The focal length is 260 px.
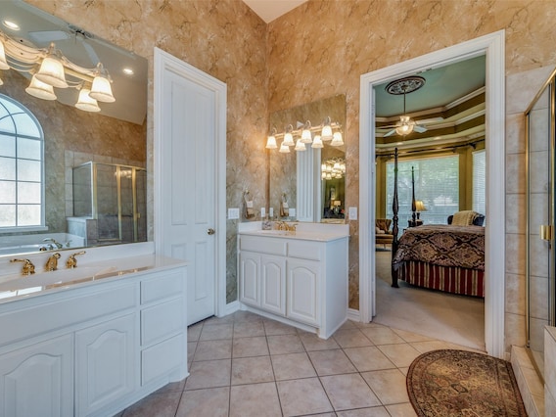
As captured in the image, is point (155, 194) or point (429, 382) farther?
point (155, 194)

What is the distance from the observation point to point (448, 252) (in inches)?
133

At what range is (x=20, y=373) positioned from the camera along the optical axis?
1.04m

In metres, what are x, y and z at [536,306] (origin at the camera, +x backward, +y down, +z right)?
(-1.79, 0.67, 1.77)

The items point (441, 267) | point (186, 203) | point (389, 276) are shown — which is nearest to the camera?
point (186, 203)

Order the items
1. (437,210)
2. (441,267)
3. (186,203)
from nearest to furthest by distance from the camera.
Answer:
(186,203), (441,267), (437,210)

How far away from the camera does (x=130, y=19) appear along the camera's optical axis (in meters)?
1.89

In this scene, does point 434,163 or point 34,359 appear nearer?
point 34,359

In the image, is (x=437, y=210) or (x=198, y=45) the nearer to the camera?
(x=198, y=45)

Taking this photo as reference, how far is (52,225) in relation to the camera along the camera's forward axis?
150 cm

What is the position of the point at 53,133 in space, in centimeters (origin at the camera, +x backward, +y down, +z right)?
(-151, -45, -135)

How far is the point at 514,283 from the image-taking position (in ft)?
6.37

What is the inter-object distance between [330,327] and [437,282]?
2047mm

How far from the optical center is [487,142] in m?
2.05

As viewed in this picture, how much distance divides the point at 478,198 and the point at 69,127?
7.27 m

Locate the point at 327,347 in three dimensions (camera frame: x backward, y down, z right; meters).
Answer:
(-2.10, 1.14, 0.40)

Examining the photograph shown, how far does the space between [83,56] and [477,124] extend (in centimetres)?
678

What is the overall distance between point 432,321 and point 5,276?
3.36m

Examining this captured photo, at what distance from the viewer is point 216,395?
1.54m

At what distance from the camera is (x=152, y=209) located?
2044 mm

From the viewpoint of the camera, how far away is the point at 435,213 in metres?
6.70

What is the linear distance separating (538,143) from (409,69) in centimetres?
113

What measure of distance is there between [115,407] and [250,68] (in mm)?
3245
